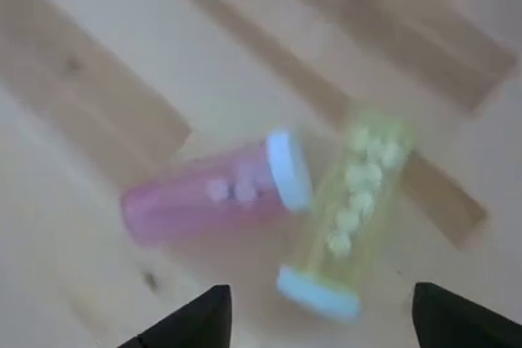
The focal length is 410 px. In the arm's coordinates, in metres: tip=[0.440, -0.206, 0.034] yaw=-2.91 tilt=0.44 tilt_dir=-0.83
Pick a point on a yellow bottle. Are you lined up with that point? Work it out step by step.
Yellow bottle: pixel (350, 214)
Spot straight below the gripper: (327, 297)
Error right in the picture ≈ 0.005 m
Error up in the picture ≈ 0.026 m
Picture right, in the arm's axes = (cos(yaw), sin(yaw)) = (cos(-2.91), sin(-2.91)) = (-0.973, -0.230)
Picture up, in the arm's axes = (-sin(yaw), cos(yaw)) = (0.230, -0.973)
Move = error right * picture right + error up * picture up = 0.005 * (-0.973, -0.230) + 0.026 * (0.230, -0.973) = (0.001, -0.026) m
New position = tip + move = (0.440, -0.206) + (0.001, -0.026) = (0.441, -0.232) m
Distance to move = sqrt(0.001^2 + (-0.026)^2) = 0.026 m
Lined up (within 0.02 m)? 0.026 >= 0.02, so no
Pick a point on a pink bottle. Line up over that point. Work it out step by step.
Pink bottle: pixel (210, 203)
Spot straight below the gripper: (327, 297)
Error right in the picture ≈ -0.046 m
Error up in the picture ≈ 0.031 m
Picture right, in the arm's axes = (cos(yaw), sin(yaw)) = (cos(-2.91), sin(-2.91)) = (-0.973, -0.230)
Picture up, in the arm's axes = (-sin(yaw), cos(yaw)) = (0.230, -0.973)
Move = error right * picture right + error up * picture up = -0.046 * (-0.973, -0.230) + 0.031 * (0.230, -0.973) = (0.052, -0.020) m
New position = tip + move = (0.440, -0.206) + (0.052, -0.020) = (0.492, -0.226) m
Distance to move = sqrt(0.052^2 + (-0.020)^2) = 0.056 m
Lined up before the move (within 0.02 m)? 0.056 >= 0.02, so no
